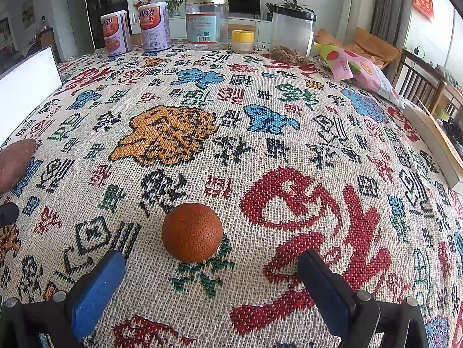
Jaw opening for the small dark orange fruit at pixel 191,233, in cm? approx. 3.1 centimeters
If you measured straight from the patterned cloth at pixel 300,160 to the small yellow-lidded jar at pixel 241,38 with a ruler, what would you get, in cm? approx. 31.4 centimeters
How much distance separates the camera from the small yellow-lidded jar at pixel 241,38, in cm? approx. 30.9 centimeters
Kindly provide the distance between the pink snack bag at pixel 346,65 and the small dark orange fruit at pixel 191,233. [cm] approx. 37.5 centimeters
